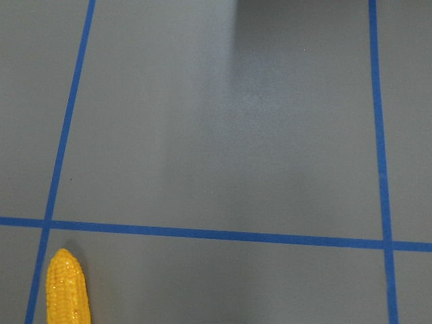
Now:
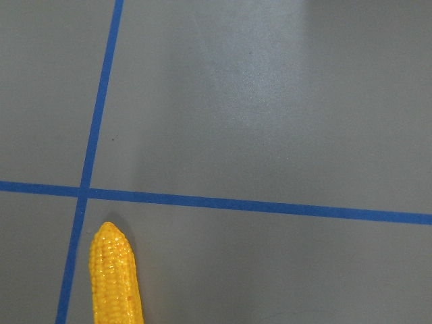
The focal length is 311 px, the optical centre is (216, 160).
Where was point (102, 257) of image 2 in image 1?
[54, 278]
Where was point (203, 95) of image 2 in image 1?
[145, 140]
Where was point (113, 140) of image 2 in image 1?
[71, 180]
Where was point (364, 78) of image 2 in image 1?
[277, 122]
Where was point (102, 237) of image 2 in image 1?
[56, 261]
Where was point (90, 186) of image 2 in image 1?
[52, 219]
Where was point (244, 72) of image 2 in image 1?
[178, 120]
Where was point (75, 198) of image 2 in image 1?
[40, 229]
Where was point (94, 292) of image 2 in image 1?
[48, 306]
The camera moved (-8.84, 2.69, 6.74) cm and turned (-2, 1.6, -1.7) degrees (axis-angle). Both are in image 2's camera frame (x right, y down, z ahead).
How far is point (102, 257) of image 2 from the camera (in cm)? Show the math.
In image 1: (54, 278)
Lens distortion: small
Corrected for the turn = (54, 278) rotated by (2, -1.6, 1.7) degrees = (42, 262)
Shift in x = 42 - 102 = -60 px
Pixels from centre = 42 - 216 = -174 px
Depth = (focal length × move right - pixels from centre × move ahead) / shift = (311 × (-8.84) - (-174) × 6.74) / (-60) = (-2749.24 - (-1172.76)) / (-60) = -1576.48 / (-60) = 26.3 cm
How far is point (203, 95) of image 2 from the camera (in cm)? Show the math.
In image 1: (145, 140)
Lens distortion: small
Corrected for the turn = (145, 140) rotated by (2, -1.6, 1.7) degrees = (136, 127)
Shift in x = 136 - 203 = -67 px
Pixels from centre = 136 - 216 = -80 px
Depth = (focal length × move right - pixels from centre × move ahead) / shift = (311 × (-8.84) - (-80) × 6.74) / (-67) = (-2749.24 - (-539.2)) / (-67) = -2210.04 / (-67) = 33.0 cm
